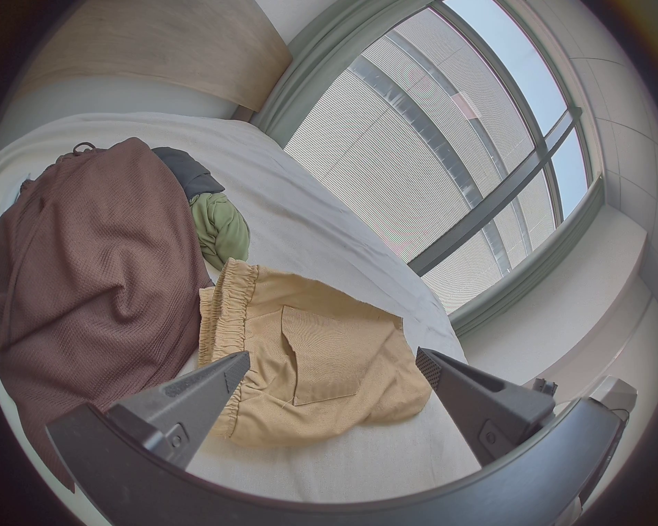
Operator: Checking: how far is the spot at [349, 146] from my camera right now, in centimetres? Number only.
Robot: 101.0
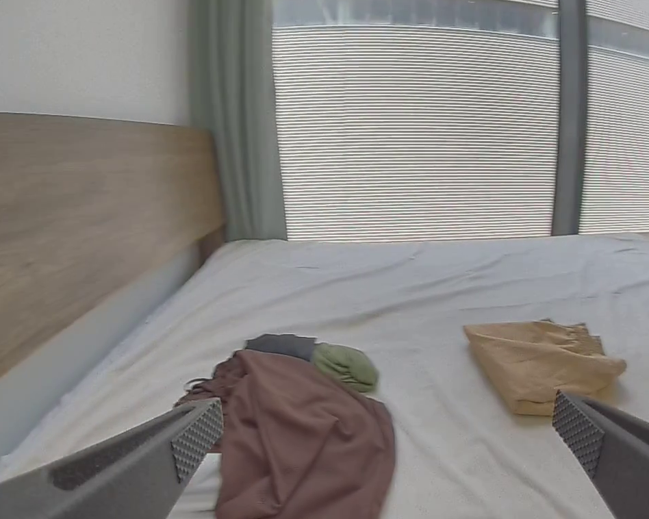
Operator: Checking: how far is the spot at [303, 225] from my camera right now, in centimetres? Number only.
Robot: 160.3
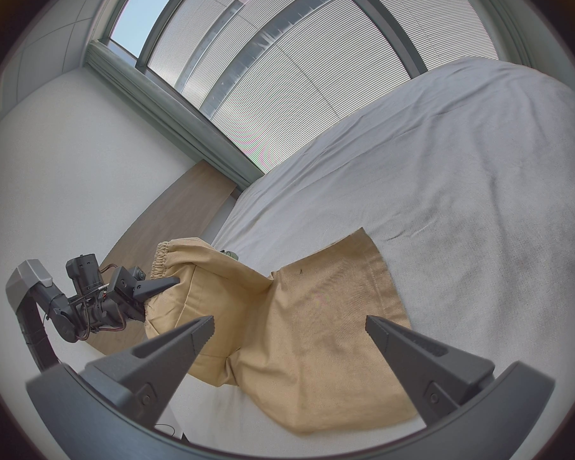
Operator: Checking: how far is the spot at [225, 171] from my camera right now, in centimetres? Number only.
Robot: 131.4
